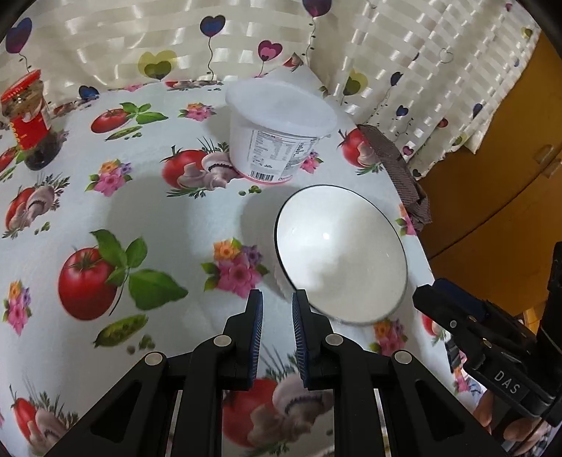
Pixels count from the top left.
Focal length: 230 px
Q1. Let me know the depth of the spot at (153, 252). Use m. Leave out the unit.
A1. 0.174

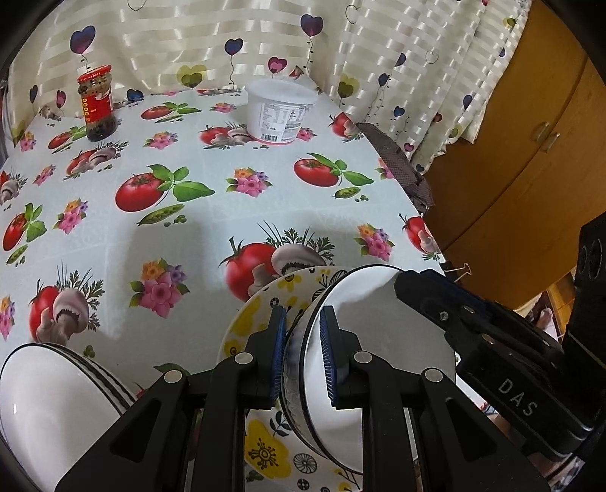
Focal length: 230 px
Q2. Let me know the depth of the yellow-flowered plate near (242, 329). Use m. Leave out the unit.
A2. 0.141

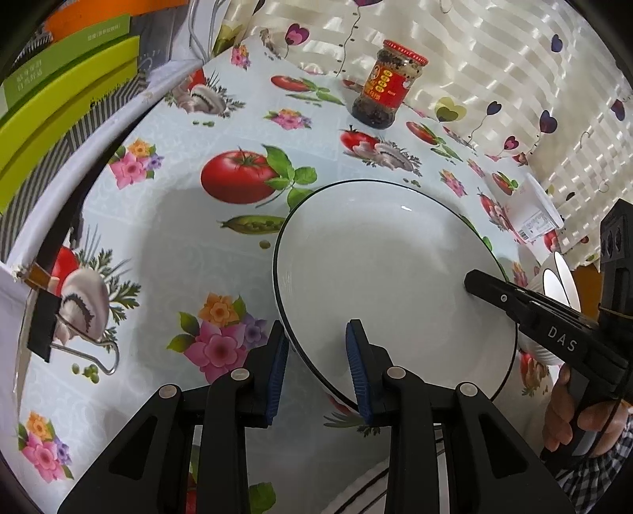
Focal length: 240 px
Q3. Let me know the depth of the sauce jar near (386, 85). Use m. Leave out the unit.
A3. 0.243

